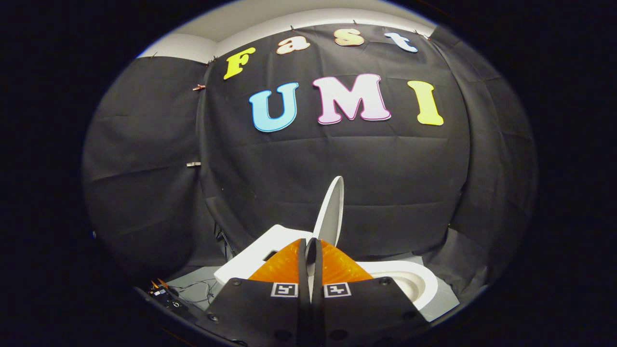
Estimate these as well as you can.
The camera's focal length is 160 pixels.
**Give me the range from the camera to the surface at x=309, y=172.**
I'd say 31.6 inches.

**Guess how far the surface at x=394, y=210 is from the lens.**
I'd estimate 29.2 inches.

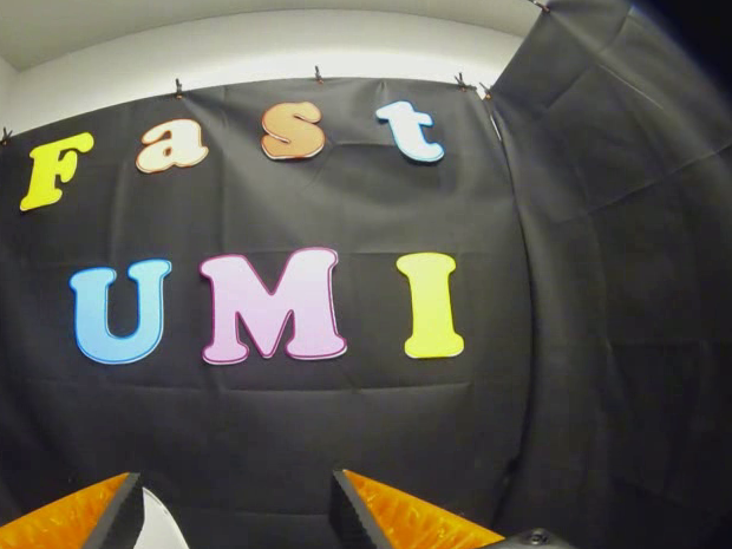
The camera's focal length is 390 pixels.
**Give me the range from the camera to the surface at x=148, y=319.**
I'd say 34.0 inches.

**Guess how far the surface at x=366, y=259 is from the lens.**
I'd estimate 41.0 inches.

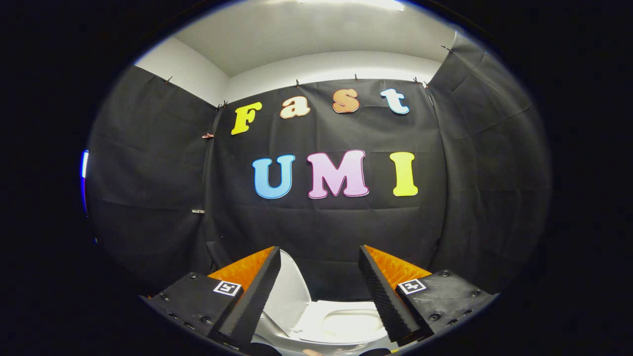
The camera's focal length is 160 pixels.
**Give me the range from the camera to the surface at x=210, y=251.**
I'd say 40.0 inches.

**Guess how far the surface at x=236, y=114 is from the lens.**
I'd estimate 50.3 inches.

